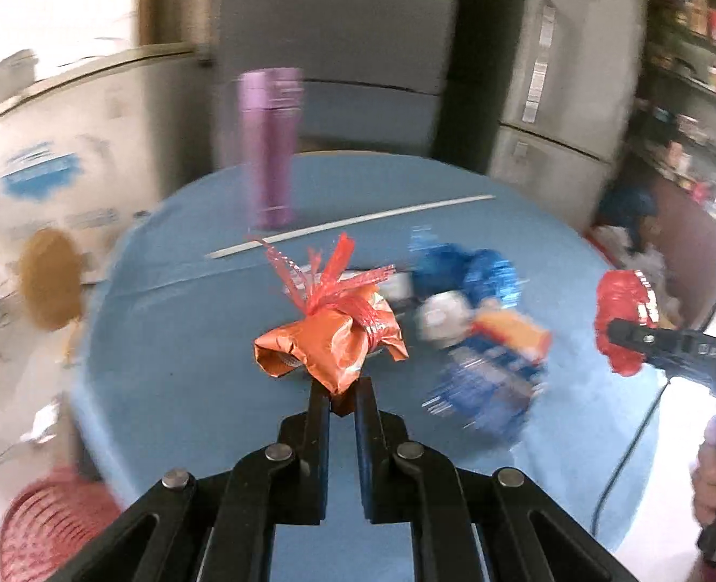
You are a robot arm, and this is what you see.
Is pixel (597, 451) at a shallower depth than pixel (350, 354)? (Y/N)
N.
which one is more distant pixel (572, 513) or pixel (276, 362)
Pixel (572, 513).
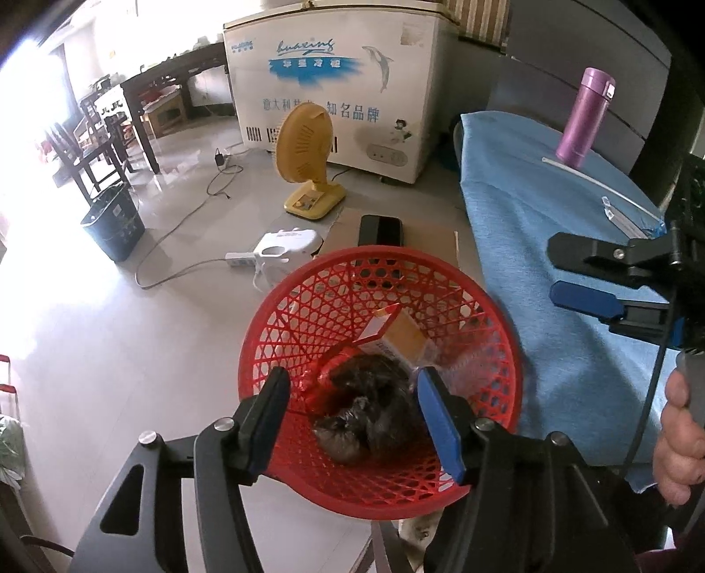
Is pixel (273, 201) at a shallower depth than pixel (437, 92)? (Y/N)
N.
which one is more distant pixel (359, 409) or pixel (225, 288)
Pixel (225, 288).
